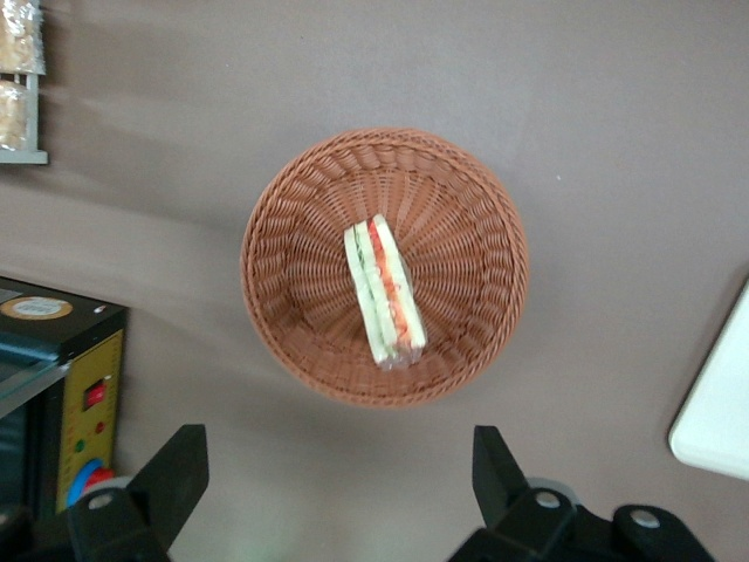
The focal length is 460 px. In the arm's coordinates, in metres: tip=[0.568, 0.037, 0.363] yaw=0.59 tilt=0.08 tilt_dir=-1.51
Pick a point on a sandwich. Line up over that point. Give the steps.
Sandwich: at (385, 294)
Where the gripper would land: (375, 271)
Gap right in the image ≈ 0.009 m
Gap up in the image ≈ -0.018 m
Image right, in the arm's axes = (cos(yaw), sin(yaw)) = (cos(0.59), sin(0.59)) = (0.831, 0.556)
Image up, in the arm's axes = (-sin(yaw), cos(yaw)) = (-0.556, 0.831)
Move = gap right × image right + gap up × image up = 0.009 × (0.831, 0.556) + (-0.018) × (-0.556, 0.831) = (0.017, -0.010) m
Target = tip + move = (0.568, 0.037) + (0.017, -0.010) = (0.585, 0.027) m
Length of the move = √(0.017² + (-0.010)²) = 0.01972 m
Lined up already (within 0.02 m)? 0.01972 < 0.02, so yes
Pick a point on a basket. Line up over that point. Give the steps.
Basket: at (282, 199)
Where the gripper would land: (375, 271)
Gap right in the image ≈ -0.095 m
Gap up in the image ≈ 0.068 m
Image right, in the arm's axes = (cos(yaw), sin(yaw)) = (cos(0.59), sin(0.59)) = (0.831, 0.556)
Image up, in the arm's axes = (-sin(yaw), cos(yaw)) = (-0.556, 0.831)
Move = gap right × image right + gap up × image up = -0.095 × (0.831, 0.556) + 0.068 × (-0.556, 0.831) = (-0.117, 0.004) m
Target = tip + move = (0.568, 0.037) + (-0.117, 0.004) = (0.451, 0.041) m
Length of the move = √((-0.117)² + 0.004²) = 0.117 m
Lined up already (within 0.02 m)? 0.117 ≥ 0.02, so no
